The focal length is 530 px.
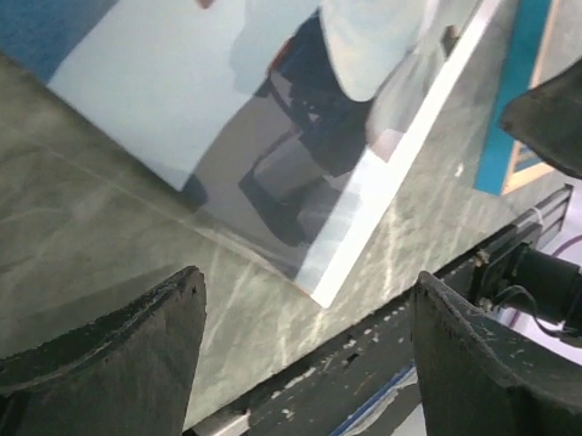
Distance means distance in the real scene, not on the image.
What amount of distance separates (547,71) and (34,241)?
1.417ft

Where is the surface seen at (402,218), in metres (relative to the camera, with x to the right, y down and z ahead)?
(0.062, 0.000, 0.285)

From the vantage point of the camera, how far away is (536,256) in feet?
1.614

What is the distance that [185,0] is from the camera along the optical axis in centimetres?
11.9

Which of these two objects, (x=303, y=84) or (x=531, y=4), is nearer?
(x=303, y=84)

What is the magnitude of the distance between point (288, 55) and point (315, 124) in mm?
27

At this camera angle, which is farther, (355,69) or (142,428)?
(355,69)

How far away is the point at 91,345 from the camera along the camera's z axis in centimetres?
9.0

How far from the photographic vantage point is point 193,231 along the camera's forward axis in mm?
162

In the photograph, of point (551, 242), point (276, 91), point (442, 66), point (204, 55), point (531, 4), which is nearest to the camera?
point (204, 55)

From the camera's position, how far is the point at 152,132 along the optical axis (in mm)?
129

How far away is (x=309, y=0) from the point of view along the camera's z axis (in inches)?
5.75

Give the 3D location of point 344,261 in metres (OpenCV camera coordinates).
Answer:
(0.022, 0.017, 0.208)

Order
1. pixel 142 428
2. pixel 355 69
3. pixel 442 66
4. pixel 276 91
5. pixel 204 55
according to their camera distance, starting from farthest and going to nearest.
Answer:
1. pixel 442 66
2. pixel 355 69
3. pixel 276 91
4. pixel 204 55
5. pixel 142 428

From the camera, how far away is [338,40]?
161 millimetres

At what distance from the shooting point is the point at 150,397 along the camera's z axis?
105 millimetres

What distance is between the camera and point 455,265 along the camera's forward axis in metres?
0.400

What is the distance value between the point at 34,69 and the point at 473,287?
0.404 metres

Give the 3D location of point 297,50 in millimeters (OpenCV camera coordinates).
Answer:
(2, -48, 150)

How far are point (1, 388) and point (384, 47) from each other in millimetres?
156

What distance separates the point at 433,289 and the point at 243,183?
0.066 meters

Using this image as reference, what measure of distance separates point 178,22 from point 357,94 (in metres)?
0.076
